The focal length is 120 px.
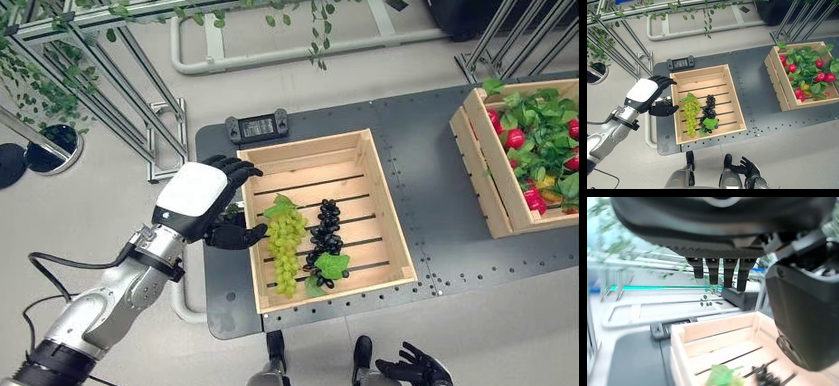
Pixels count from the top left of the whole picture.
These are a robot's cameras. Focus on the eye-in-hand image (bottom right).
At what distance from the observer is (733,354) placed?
39.4 cm

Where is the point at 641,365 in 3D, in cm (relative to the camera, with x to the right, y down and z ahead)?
(-21.4, 19.6, 33.5)

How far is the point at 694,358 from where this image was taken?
367 millimetres

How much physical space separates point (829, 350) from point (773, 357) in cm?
39.1

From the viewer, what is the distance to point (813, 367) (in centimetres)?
7.7

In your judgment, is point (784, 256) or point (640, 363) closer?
point (784, 256)

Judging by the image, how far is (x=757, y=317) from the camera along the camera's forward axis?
465mm

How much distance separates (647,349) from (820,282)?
0.475m

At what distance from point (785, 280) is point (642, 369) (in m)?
0.413

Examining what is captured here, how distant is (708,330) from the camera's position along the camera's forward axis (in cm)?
38.4

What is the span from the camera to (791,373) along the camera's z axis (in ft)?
1.139

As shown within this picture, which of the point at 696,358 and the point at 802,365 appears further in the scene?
the point at 696,358

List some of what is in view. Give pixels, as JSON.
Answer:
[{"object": "crate", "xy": [717, 331]}]

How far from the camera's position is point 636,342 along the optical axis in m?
0.423

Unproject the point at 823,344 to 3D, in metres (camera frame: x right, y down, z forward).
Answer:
(0.059, 0.027, 0.067)

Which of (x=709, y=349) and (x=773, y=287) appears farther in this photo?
(x=709, y=349)

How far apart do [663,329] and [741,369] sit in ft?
1.032

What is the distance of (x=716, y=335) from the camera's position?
0.401 m
